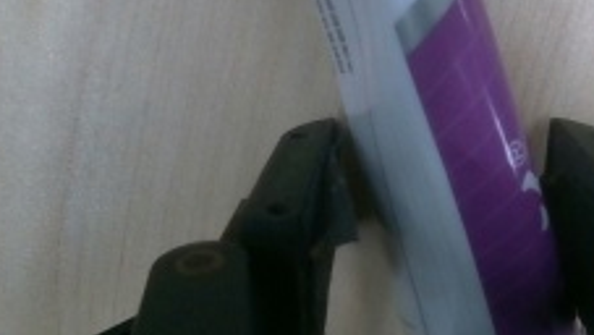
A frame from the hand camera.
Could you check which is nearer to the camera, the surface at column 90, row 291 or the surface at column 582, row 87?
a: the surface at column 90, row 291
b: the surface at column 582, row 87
b
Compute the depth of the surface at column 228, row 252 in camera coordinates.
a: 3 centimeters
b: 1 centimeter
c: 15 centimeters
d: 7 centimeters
d
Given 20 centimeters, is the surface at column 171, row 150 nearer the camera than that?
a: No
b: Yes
b
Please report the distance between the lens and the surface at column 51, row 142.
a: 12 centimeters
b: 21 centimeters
a
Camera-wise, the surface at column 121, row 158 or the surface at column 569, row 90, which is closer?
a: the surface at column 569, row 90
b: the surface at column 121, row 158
a
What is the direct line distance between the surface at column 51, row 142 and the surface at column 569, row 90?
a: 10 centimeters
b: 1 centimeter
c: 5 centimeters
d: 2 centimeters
a
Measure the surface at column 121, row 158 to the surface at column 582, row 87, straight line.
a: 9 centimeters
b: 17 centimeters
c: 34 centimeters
a
